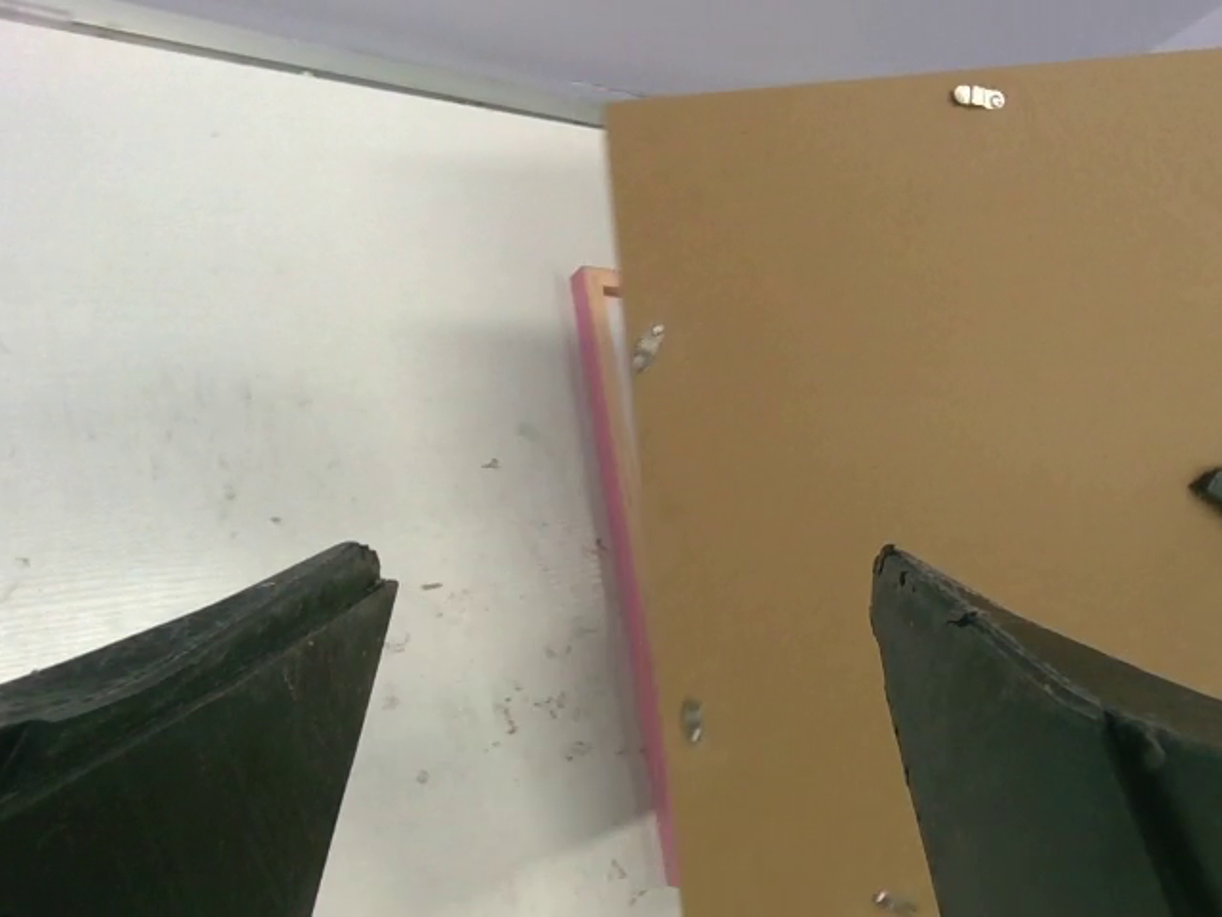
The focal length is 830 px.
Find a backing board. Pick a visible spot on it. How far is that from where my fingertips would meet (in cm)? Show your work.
Where the fingertips would meet: at (623, 563), depth ≈ 14.9 cm
Backing board: at (963, 367), depth ≈ 37.5 cm
Forward = object depth - fingertip depth = 37.5 - 14.9 = 22.6 cm
Right of the fingertips ≈ 14.6 cm
Down from the fingertips ≈ -6.3 cm
Distance = sqrt(forward^2 + right^2 + down^2) = sqrt(22.6^2 + 14.6^2 + (-6.3)^2) = 27.6 cm
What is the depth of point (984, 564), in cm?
38.8
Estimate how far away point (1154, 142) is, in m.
0.361
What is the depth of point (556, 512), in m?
0.570
